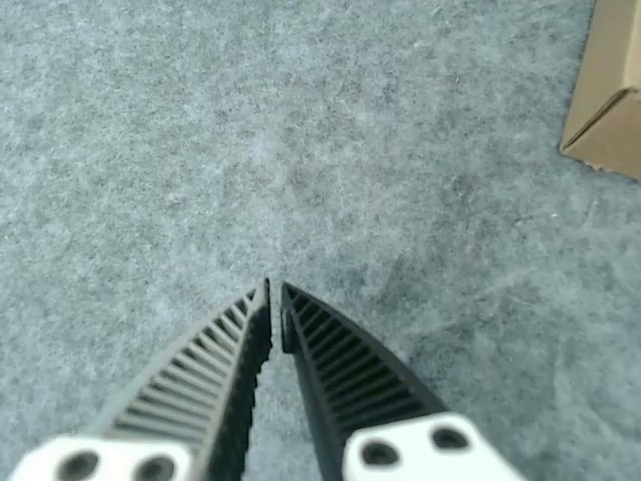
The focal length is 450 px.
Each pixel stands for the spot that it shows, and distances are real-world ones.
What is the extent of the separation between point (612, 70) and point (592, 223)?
55mm

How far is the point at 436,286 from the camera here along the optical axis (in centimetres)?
16.7

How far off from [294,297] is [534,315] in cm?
9.3

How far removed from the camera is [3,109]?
0.199 m

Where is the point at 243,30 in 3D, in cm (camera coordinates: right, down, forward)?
(-3.5, -9.7, 20.8)

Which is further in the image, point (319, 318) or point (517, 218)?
point (517, 218)

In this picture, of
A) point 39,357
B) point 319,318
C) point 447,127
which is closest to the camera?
point 319,318

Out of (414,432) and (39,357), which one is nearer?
(414,432)

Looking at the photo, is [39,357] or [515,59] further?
[515,59]

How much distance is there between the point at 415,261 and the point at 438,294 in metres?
0.015

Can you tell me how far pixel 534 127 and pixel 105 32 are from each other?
0.643ft

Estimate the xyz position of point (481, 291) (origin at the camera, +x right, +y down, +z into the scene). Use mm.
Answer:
(59, 18, 166)

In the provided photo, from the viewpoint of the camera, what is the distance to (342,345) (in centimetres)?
10.3

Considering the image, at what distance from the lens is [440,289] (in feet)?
0.548

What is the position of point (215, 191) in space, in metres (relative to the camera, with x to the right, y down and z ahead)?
(-0.042, -0.020, 0.183)

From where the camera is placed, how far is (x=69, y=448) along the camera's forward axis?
0.072 meters

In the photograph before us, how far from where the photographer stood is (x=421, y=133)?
18.8cm

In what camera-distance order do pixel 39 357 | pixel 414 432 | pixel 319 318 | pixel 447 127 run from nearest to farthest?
pixel 414 432 < pixel 319 318 < pixel 39 357 < pixel 447 127

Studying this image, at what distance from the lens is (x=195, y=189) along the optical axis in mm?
183

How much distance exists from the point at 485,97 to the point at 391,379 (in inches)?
5.73

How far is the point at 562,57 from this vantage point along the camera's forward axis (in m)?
0.198

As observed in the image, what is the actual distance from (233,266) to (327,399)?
0.307ft

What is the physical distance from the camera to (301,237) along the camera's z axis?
17.5cm
